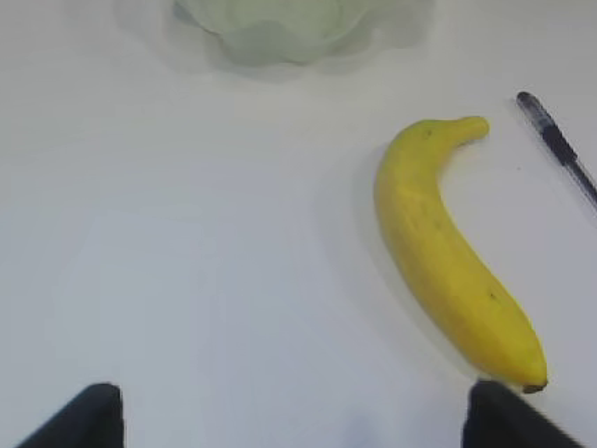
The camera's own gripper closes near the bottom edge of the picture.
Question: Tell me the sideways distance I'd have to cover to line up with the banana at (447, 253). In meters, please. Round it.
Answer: right: 0.09

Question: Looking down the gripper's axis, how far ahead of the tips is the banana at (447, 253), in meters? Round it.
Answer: 0.25

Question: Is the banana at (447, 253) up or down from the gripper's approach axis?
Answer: down

